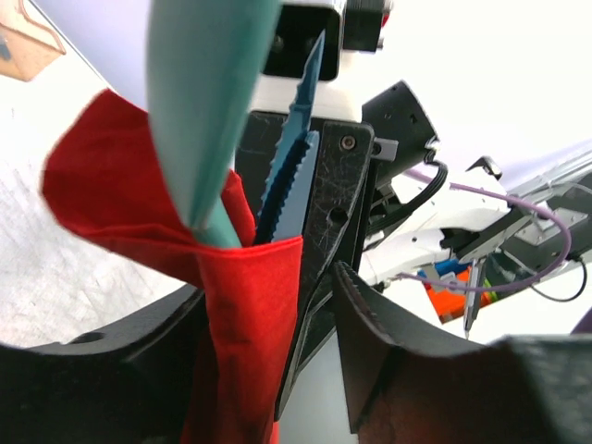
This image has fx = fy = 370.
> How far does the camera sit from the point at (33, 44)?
39.9 cm.
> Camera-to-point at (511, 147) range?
77.5 cm.
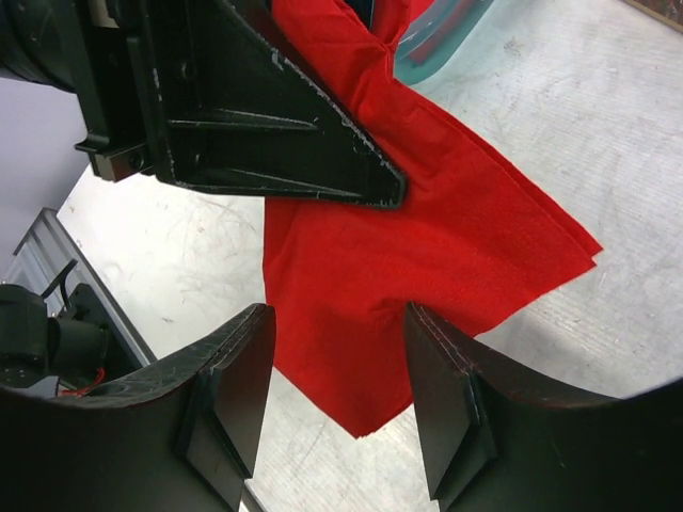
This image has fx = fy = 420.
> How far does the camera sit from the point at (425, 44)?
34.6 cm.
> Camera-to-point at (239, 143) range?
14.5 cm.
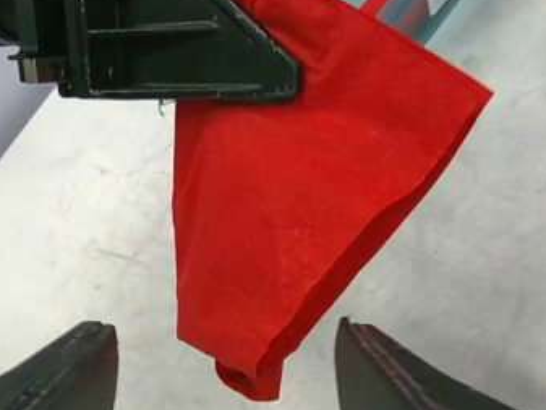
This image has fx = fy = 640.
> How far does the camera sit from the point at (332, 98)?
21.6 cm.
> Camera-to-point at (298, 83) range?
21.8 cm.
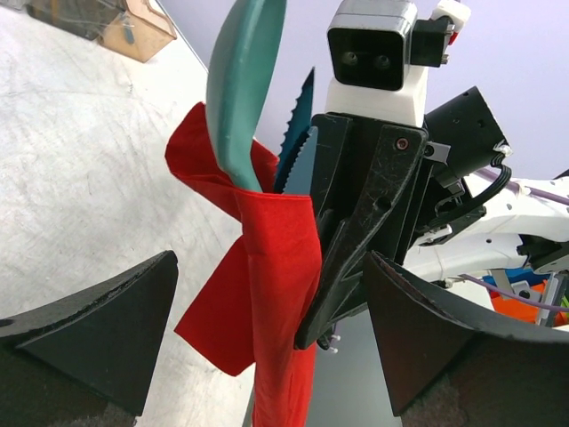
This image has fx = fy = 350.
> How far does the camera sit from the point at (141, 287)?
11.1 cm.
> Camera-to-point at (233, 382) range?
40.6 cm.
